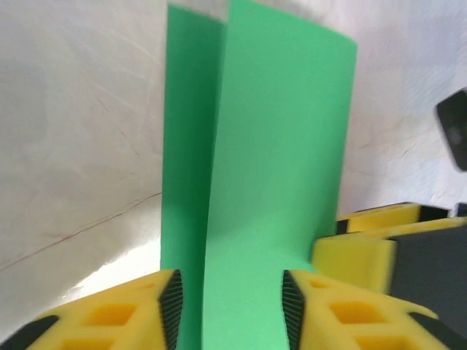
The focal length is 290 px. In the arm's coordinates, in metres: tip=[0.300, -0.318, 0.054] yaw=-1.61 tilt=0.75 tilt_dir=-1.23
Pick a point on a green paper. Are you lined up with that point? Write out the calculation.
Green paper: pixel (287, 67)
Spot straight below the gripper: (177, 248)
Gap right in the picture ≈ 0.050 m
Gap up in the picture ≈ 0.074 m
Picture right, in the arm's axes = (cos(yaw), sin(yaw)) = (cos(-1.61), sin(-1.61)) = (-0.039, -0.999)
Picture up, in the arm's axes = (-sin(yaw), cos(yaw)) = (0.999, -0.039)
Move = gap right × picture right + gap up × picture up = 0.050 × (-0.039, -0.999) + 0.074 × (0.999, -0.039) = (0.072, -0.053) m
New position = tip + move = (0.300, -0.318) + (0.072, -0.053) = (0.372, -0.371) m
Length of the move = √(0.072² + (-0.053)²) = 0.089 m
Lined up (within 0.02 m)? 0.089 ≥ 0.02, so no
